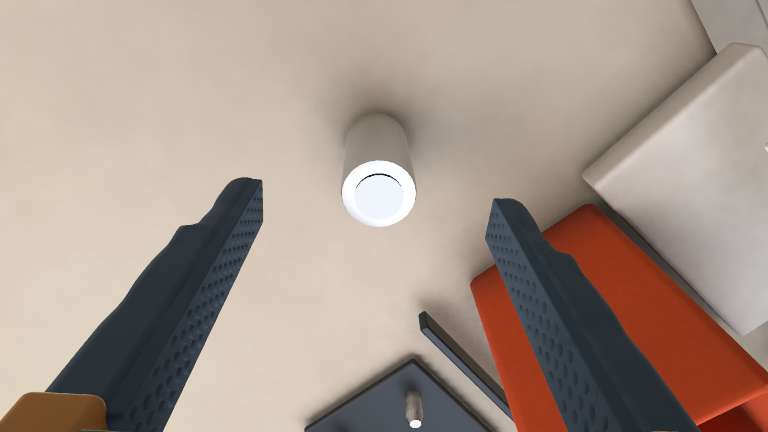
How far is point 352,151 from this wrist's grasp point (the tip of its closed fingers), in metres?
0.123

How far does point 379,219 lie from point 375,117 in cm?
8.9

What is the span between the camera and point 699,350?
0.743 ft

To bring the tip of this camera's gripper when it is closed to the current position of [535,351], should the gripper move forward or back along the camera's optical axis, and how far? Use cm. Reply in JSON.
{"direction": "back", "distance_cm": 5.1}

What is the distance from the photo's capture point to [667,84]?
0.329m

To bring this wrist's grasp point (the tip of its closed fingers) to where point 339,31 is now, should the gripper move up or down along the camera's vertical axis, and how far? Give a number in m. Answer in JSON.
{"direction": "up", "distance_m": 0.120}

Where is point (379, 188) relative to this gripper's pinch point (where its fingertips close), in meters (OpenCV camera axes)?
(0.000, -0.013, 0.092)

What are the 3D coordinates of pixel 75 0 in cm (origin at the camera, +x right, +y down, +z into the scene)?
(-19.6, -13.7, 29.8)

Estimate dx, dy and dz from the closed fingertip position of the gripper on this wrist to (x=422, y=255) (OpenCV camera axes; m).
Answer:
(0.034, 0.035, 0.218)

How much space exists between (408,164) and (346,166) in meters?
0.036

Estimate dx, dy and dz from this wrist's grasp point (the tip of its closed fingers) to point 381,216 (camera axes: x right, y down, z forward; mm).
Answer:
(1, 3, 101)

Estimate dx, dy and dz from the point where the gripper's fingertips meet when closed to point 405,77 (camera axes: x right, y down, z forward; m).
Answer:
(0.017, -0.093, 0.155)

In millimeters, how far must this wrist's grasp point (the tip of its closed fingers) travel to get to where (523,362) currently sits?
181

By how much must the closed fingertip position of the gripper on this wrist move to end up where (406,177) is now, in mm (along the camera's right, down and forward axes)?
(15, -19, 93)

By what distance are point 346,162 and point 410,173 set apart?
42 mm

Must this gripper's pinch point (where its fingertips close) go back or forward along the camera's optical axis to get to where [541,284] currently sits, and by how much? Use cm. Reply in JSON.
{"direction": "back", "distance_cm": 5.0}

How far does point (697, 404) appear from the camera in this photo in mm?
210

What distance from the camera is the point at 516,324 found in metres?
0.321

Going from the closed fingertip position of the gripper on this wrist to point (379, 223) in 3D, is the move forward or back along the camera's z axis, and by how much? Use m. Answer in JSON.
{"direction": "forward", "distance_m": 0.107}

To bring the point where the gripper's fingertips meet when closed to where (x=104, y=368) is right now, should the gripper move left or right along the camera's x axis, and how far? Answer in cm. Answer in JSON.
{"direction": "left", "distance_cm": 4.5}
